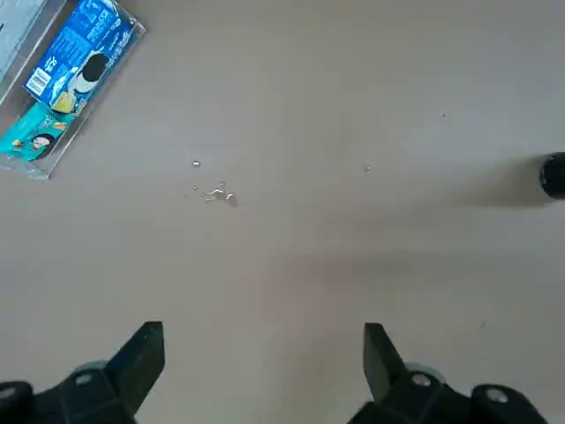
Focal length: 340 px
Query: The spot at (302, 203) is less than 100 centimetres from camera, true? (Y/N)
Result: Y
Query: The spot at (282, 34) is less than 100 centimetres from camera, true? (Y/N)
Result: Y
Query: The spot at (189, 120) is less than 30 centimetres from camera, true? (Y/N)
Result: N
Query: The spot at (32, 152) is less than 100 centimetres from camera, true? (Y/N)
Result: Y
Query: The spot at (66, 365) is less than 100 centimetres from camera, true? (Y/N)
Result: Y
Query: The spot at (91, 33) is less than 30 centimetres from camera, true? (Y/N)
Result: N
